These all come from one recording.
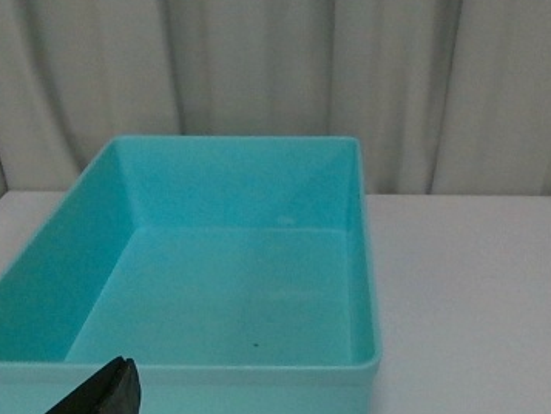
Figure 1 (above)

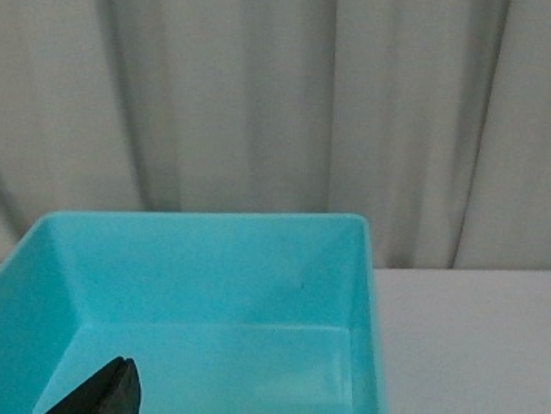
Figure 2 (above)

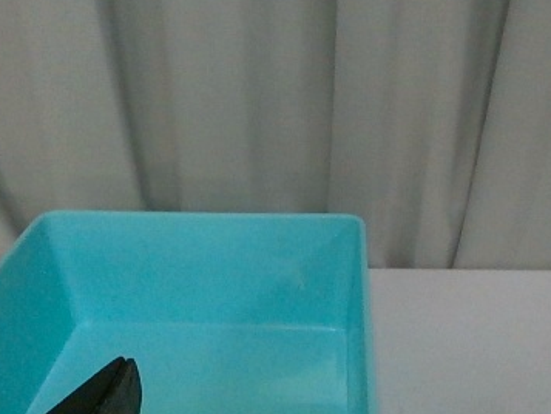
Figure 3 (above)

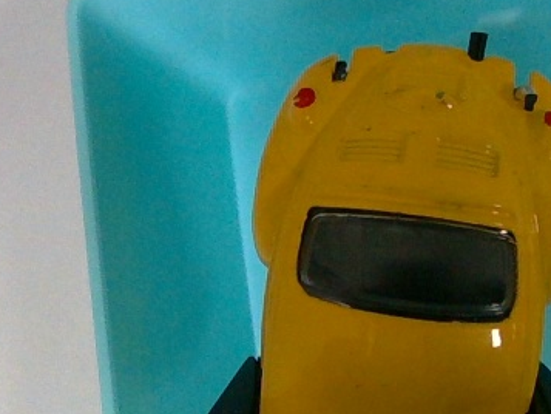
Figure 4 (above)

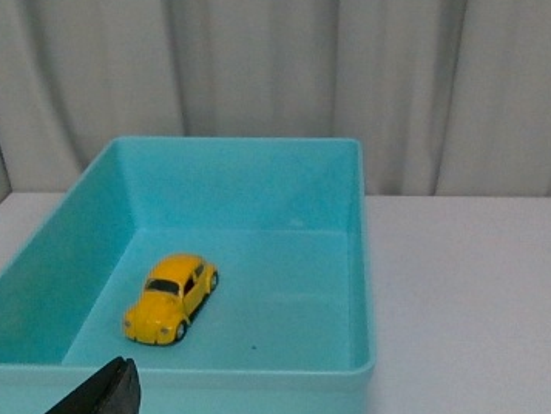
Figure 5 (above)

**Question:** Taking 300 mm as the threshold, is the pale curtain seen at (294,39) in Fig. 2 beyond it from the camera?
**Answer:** yes

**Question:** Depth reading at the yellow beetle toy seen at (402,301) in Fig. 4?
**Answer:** 72 mm

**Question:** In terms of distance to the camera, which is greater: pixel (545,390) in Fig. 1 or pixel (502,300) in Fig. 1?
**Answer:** pixel (502,300) in Fig. 1

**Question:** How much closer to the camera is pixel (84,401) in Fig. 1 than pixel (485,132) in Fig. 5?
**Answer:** 535 mm

